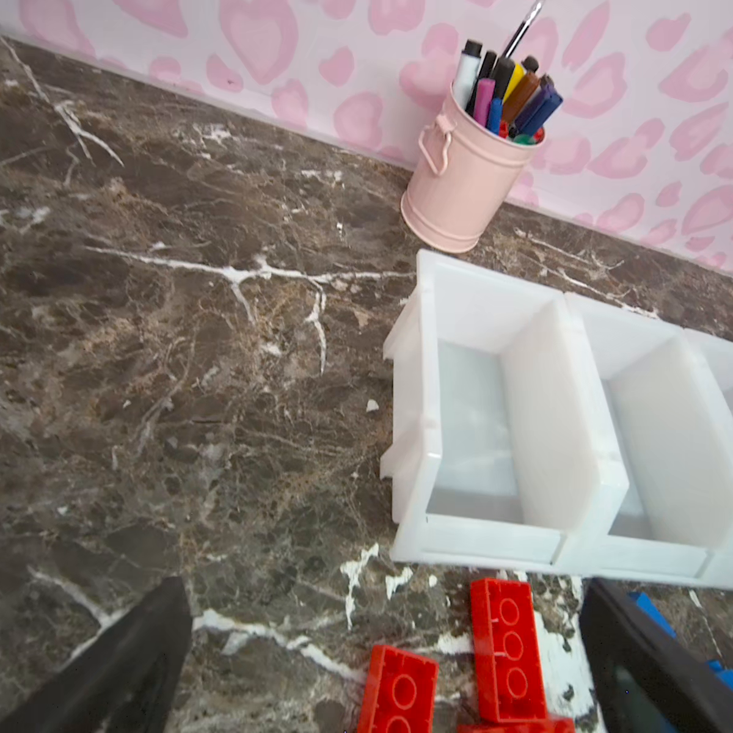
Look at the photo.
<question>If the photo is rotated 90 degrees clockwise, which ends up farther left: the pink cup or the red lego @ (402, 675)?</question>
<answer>the red lego</answer>
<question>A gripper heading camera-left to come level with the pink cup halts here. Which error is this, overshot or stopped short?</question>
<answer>overshot</answer>
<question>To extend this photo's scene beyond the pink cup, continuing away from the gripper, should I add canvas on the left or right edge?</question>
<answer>right</answer>
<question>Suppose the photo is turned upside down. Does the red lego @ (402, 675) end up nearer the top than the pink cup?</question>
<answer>yes</answer>
